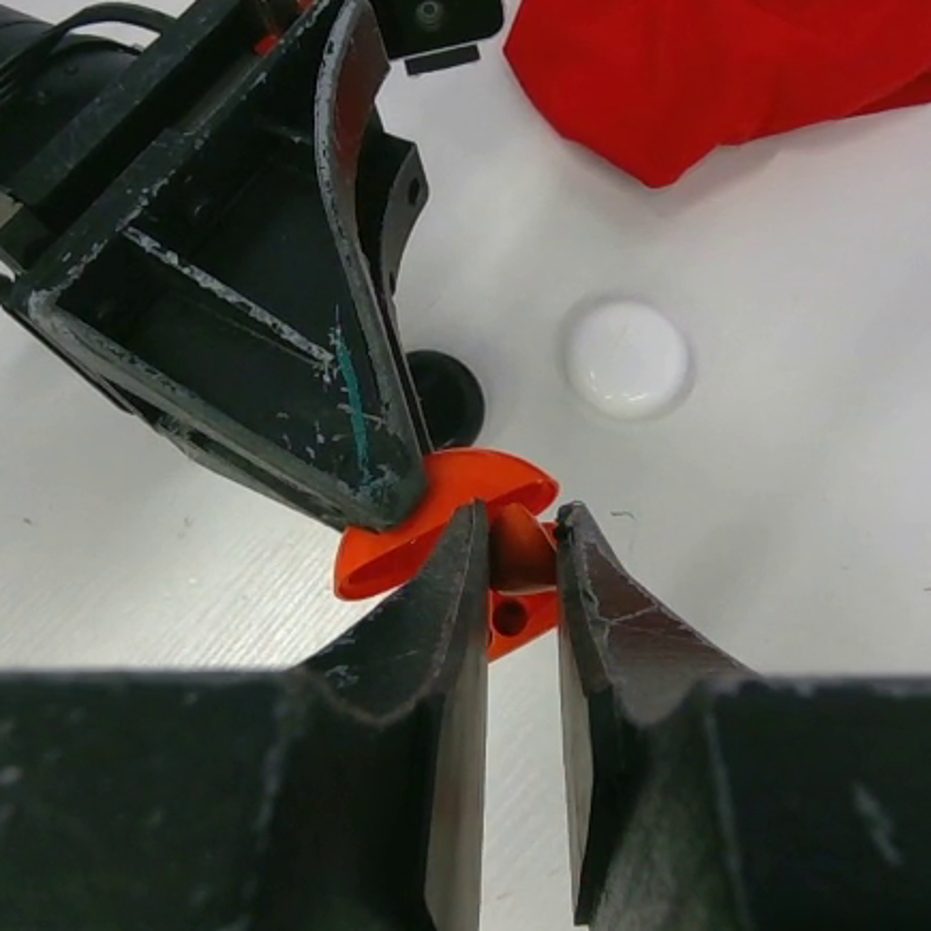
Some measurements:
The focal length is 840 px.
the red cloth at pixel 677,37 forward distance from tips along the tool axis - 27 centimetres
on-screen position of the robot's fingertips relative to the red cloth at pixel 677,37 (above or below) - Below
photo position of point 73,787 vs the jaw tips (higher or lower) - Lower
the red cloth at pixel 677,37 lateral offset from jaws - Right 6 centimetres
